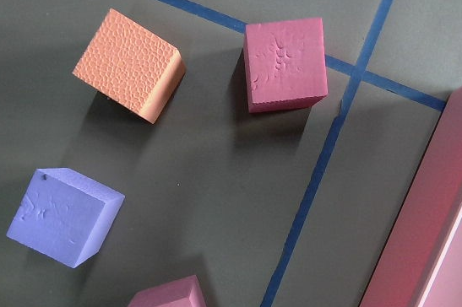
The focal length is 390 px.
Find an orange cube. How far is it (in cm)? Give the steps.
Pixel: (127, 62)
Edges: (91, 41), (173, 91)
Size in the image = sqrt((173 - 91)^2 + (91 - 41)^2) = 96 px
Actual size: about 7.7 cm
Depth = focal length * actual size / size in the image = 390 * 7.7 / 96 = 31.3 cm
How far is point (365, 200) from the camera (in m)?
0.37
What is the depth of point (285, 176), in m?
0.37
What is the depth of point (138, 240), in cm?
36.9
